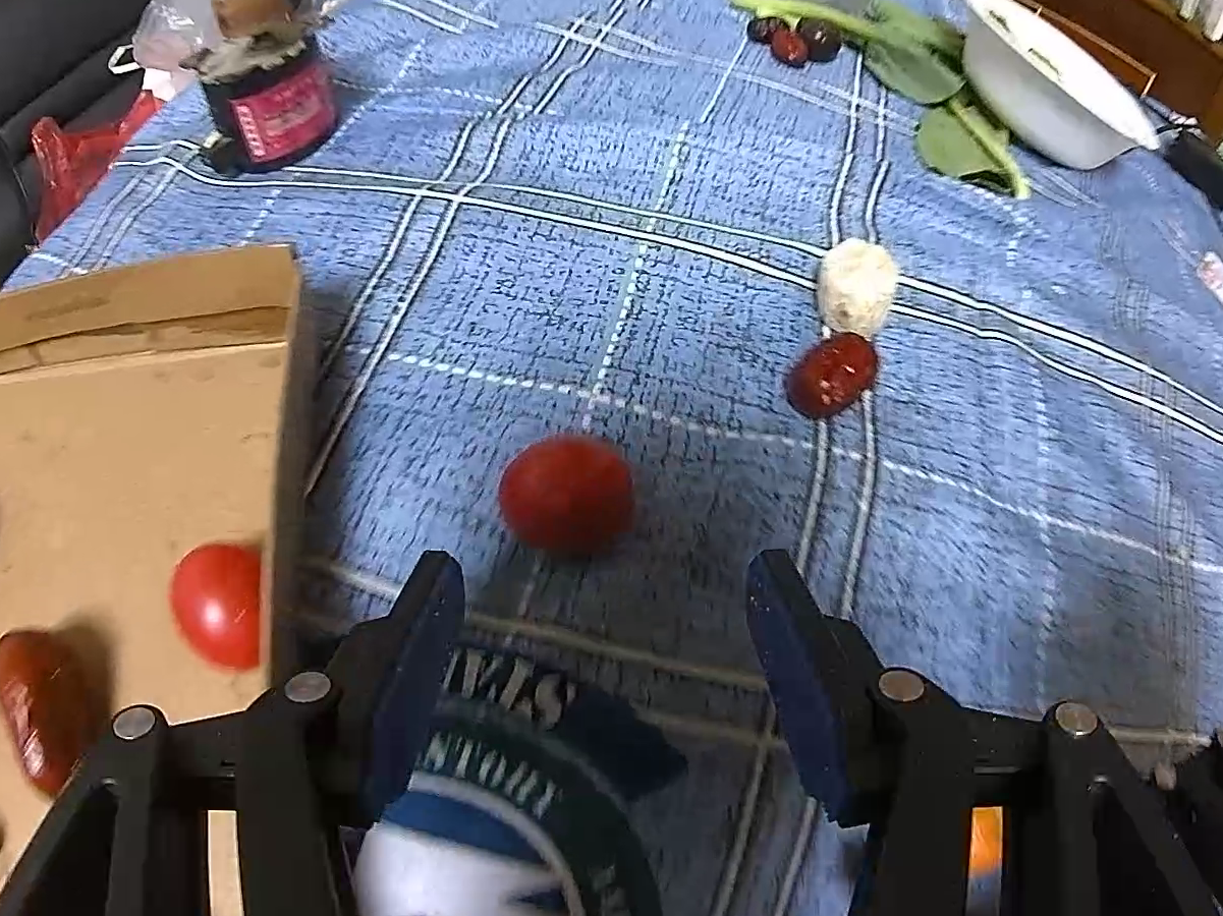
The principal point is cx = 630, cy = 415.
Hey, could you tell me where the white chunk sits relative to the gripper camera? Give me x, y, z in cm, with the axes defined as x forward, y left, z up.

19.3, -8.3, 3.8

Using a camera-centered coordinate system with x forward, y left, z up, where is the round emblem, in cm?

11.4, 2.6, -11.4

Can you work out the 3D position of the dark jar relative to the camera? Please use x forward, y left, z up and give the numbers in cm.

21.4, 14.1, 13.0

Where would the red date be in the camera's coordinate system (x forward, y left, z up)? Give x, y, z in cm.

17.7, -6.7, 0.8

